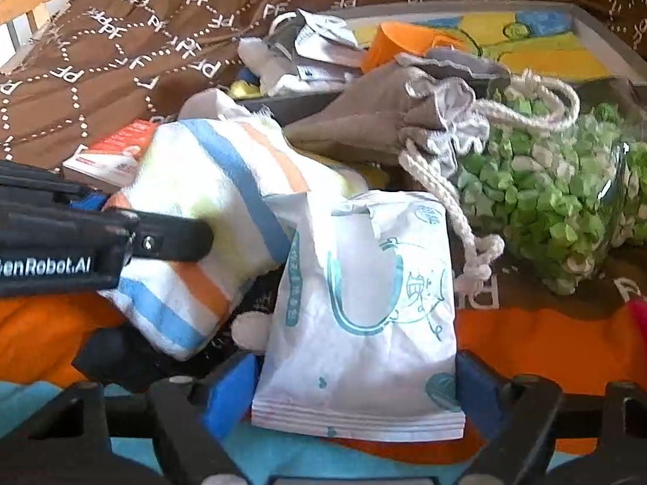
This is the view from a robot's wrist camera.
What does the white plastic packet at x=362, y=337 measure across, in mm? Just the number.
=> 59
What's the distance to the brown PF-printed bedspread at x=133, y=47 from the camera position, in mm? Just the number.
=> 470
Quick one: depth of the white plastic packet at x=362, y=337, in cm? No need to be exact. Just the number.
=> 13
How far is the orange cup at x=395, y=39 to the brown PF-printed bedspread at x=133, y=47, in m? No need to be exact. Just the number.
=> 0.37
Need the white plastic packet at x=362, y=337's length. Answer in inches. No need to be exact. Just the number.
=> 3
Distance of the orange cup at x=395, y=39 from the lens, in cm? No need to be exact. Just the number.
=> 32
